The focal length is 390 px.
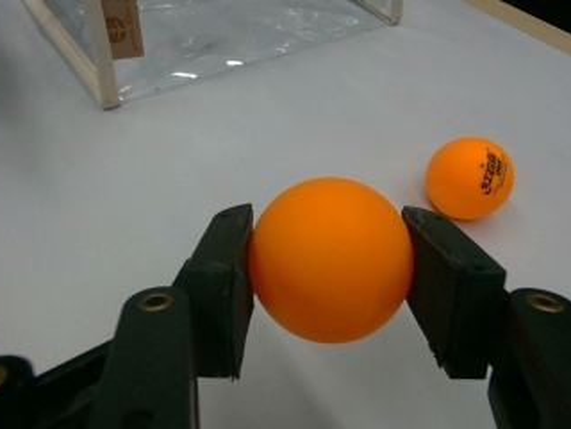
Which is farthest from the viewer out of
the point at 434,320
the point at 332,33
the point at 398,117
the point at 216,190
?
the point at 332,33

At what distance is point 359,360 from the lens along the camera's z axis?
5.79 inches

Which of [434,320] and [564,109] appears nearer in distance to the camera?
[434,320]

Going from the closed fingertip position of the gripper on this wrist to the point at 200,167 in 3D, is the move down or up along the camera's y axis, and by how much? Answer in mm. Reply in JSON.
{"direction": "up", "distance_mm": 31}

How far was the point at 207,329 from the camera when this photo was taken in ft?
0.224

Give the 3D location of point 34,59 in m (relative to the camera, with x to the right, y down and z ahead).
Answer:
(-0.165, -0.102, 0.258)

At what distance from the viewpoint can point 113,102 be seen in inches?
8.99

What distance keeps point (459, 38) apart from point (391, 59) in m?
0.079

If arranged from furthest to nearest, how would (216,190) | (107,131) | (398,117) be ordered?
1. (398,117)
2. (107,131)
3. (216,190)

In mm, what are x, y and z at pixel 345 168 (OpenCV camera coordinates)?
(33, -25, 212)

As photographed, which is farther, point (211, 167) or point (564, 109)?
point (564, 109)

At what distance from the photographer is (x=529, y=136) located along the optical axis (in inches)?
9.50

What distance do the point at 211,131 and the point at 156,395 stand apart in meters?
0.191

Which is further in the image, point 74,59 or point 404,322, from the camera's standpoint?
point 74,59

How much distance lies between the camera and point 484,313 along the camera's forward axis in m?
0.069

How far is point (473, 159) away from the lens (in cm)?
17.1

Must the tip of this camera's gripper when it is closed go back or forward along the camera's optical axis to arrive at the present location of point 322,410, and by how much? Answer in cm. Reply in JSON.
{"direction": "forward", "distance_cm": 2.3}

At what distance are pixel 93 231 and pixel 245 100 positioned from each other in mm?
121

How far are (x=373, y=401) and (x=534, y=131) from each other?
0.207 m

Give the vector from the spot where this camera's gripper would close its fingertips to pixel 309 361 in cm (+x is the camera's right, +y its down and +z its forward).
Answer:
(-0.3, 4.9, 3.4)

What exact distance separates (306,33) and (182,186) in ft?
0.603

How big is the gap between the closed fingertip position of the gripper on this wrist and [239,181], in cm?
9.9

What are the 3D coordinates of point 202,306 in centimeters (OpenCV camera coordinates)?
(-1.4, 1.6, 6.8)

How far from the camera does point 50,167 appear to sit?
0.199 metres

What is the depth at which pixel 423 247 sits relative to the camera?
8.1 centimetres

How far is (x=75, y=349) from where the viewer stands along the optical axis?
0.471ft

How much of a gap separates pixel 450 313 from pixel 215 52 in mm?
259
